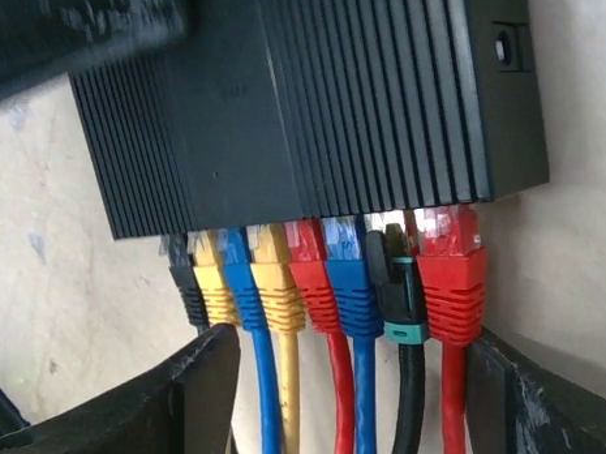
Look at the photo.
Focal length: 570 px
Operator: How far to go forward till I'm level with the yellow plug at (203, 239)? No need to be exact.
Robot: 0.04 meters forward.
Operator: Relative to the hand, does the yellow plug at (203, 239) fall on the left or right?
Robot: Looks like left.
